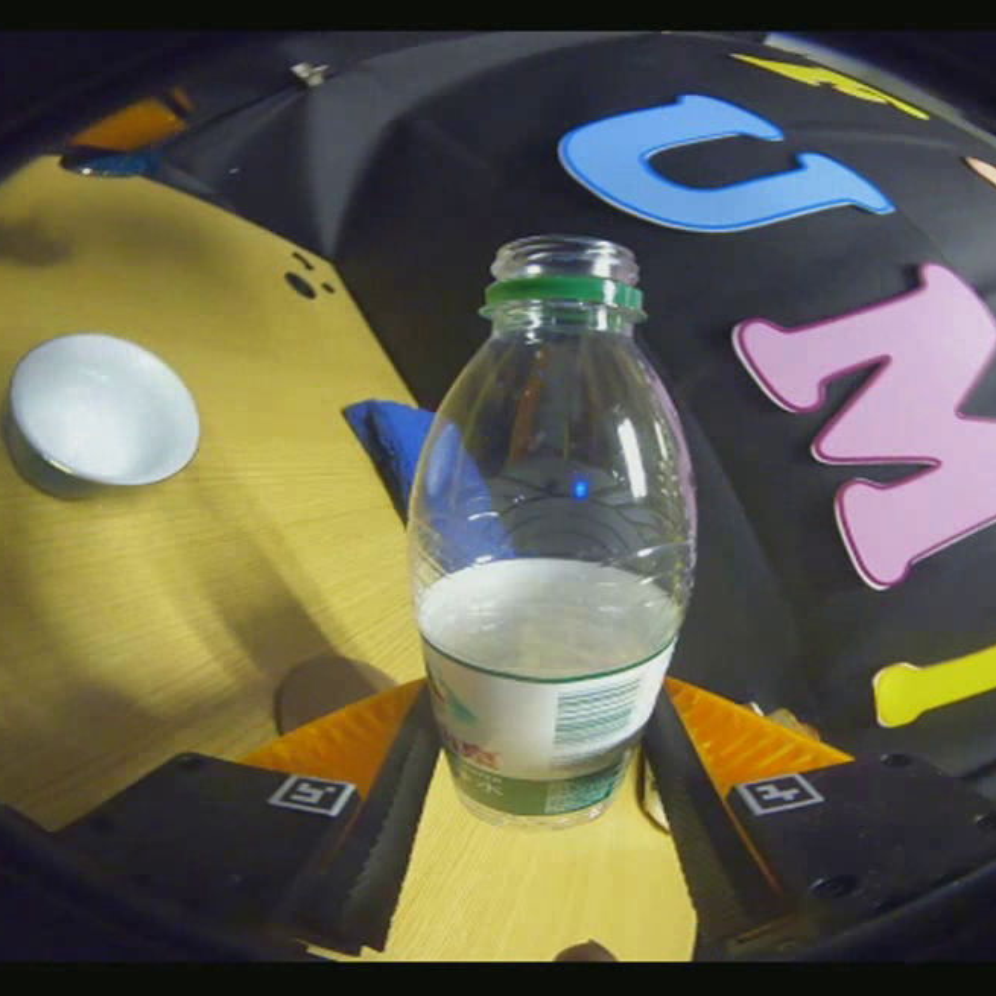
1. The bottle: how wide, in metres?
Approximately 0.059 m.
